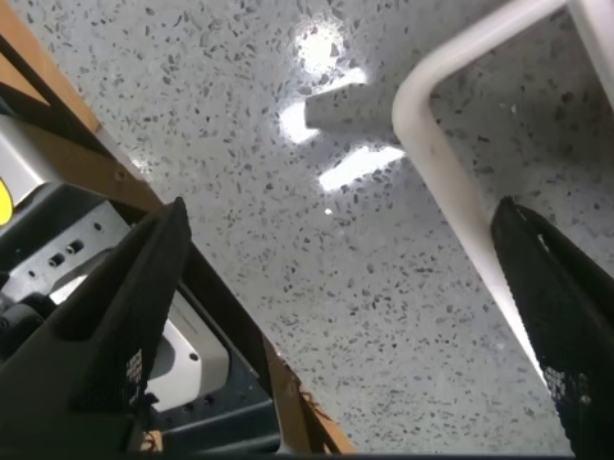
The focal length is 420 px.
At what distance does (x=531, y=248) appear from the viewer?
0.100 m

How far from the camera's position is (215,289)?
328 millimetres

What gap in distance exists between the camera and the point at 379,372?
0.216m

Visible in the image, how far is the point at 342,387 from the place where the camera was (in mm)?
232

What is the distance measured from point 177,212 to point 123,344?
4.4cm

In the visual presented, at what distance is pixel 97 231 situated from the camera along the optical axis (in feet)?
1.008

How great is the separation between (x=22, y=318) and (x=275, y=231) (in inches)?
11.64

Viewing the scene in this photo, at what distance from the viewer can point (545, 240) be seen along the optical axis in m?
0.101

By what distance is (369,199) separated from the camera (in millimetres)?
169

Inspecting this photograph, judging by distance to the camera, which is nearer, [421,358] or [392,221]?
[392,221]

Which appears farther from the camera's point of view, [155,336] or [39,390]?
[155,336]

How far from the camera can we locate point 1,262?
0.338m

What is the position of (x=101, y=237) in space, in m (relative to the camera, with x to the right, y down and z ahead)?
(-0.153, 0.005, 0.308)

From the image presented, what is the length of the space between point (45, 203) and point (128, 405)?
25.3 centimetres

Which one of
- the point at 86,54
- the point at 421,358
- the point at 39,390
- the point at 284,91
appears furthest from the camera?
the point at 421,358

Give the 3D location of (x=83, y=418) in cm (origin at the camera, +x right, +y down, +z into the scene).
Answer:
(-3.5, 2.9, 6.3)

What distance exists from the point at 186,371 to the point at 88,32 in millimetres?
252

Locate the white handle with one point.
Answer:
[476,217]
